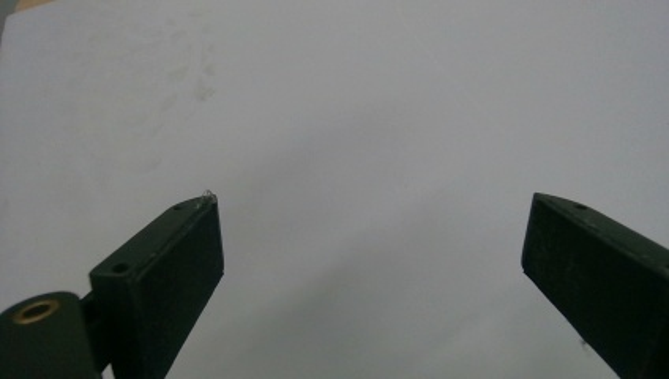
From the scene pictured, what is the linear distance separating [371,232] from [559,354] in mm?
80

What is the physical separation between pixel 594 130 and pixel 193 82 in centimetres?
22.7

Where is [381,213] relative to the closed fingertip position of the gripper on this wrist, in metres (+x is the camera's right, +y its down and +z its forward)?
(0.011, 0.005, 0.043)

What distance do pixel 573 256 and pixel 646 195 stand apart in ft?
0.35

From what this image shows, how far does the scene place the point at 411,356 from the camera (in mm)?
123

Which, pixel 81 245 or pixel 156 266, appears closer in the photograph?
pixel 156 266

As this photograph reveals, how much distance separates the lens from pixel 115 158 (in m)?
0.19

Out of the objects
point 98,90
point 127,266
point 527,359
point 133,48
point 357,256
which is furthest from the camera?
point 133,48

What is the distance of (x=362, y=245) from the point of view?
148 millimetres

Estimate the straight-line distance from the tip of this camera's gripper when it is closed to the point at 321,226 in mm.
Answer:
46

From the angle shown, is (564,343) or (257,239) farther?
(257,239)

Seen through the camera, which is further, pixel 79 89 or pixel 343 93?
pixel 79 89

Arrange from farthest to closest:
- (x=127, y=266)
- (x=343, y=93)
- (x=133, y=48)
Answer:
(x=133, y=48)
(x=343, y=93)
(x=127, y=266)

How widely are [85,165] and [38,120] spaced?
58mm

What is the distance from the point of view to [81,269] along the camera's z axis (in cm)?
15.3

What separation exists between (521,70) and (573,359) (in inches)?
6.00

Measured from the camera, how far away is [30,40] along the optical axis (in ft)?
0.84

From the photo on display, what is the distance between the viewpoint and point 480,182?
0.16 metres

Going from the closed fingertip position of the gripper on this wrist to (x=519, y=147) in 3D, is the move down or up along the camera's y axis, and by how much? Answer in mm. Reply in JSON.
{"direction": "up", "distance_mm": 27}

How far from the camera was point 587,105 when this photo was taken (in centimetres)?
17.8

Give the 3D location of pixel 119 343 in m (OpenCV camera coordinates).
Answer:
(-0.039, 0.028, 0.062)

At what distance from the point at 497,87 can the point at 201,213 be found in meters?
0.18

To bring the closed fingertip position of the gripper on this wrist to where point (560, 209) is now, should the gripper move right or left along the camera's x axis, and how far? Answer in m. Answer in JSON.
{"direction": "right", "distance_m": 0.045}

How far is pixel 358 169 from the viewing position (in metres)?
0.17

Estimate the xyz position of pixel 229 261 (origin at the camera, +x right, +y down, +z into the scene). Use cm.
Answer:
(-4.5, 3.2, 15.0)

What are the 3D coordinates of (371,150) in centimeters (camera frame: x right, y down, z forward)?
(2.0, -1.9, 17.5)

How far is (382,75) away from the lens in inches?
8.05
